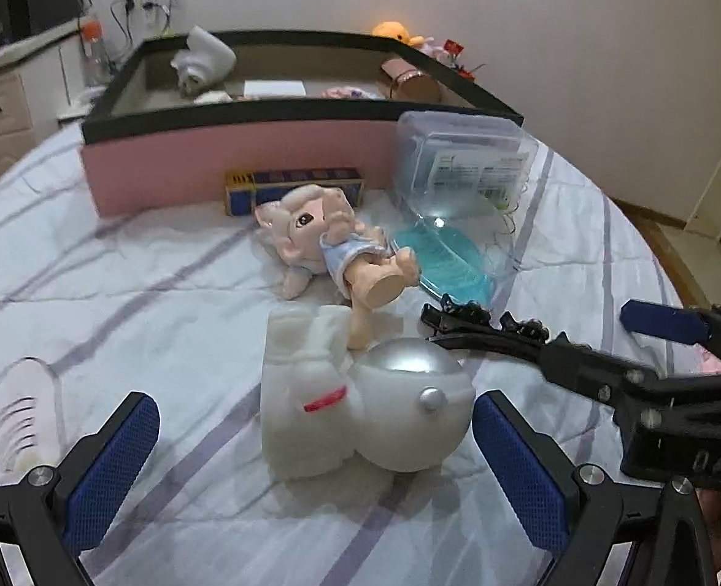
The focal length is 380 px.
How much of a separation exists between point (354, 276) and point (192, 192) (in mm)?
116

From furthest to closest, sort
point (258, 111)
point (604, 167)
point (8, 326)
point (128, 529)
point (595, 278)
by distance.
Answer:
point (604, 167)
point (595, 278)
point (258, 111)
point (8, 326)
point (128, 529)

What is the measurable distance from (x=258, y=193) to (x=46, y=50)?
120.0 cm

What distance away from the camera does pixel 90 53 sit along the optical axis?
2.877 feet

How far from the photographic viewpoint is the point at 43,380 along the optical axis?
106mm

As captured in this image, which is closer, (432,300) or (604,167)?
(432,300)

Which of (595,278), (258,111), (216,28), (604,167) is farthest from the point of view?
(604,167)

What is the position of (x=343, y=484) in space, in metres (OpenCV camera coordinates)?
(-0.004, 0.063, 0.113)

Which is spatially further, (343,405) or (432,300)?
(432,300)

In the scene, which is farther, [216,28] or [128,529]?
[216,28]

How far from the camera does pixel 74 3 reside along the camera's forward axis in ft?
2.40

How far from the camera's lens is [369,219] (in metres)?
0.21

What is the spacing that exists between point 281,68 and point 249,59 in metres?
0.04

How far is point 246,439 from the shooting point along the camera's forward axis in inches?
4.58

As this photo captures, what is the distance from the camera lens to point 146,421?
0.311 feet

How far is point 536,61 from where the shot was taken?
51.41 inches

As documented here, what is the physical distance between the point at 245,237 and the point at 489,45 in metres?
1.57

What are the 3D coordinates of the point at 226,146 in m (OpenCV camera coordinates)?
(-0.069, -0.077, 0.179)

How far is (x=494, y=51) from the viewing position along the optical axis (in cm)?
126.9

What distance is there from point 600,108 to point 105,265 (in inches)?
83.48

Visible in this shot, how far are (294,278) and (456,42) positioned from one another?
59.60 inches

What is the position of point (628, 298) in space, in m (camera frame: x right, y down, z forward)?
(0.182, 0.005, 0.208)

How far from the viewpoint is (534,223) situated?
9.53 inches
